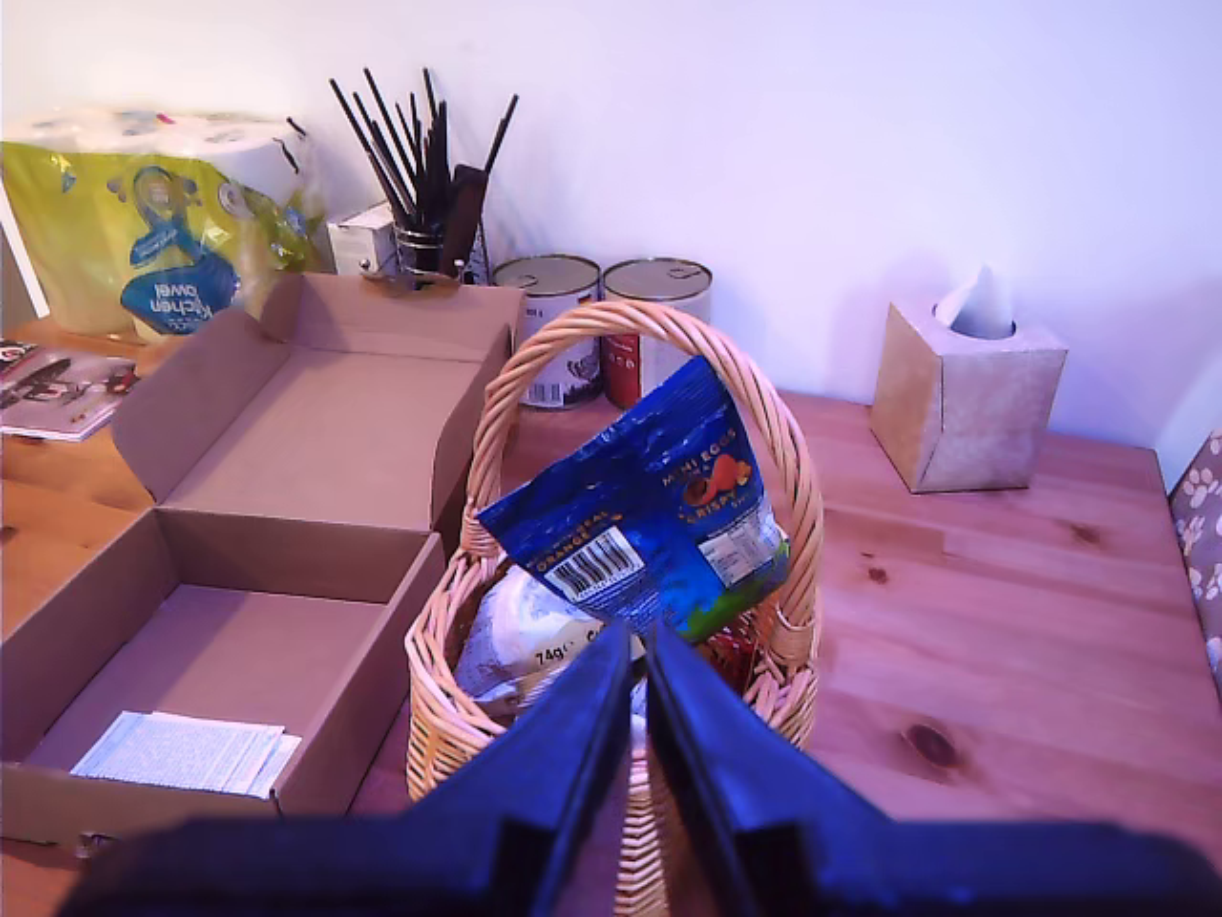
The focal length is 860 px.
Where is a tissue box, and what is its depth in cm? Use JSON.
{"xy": [965, 392], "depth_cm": 63.8}
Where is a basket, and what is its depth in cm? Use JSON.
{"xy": [449, 707], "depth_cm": 34.8}
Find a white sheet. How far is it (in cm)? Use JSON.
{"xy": [182, 751], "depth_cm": 48.1}
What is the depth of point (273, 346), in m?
0.69
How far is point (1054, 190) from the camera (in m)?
0.67
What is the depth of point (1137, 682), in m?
0.51
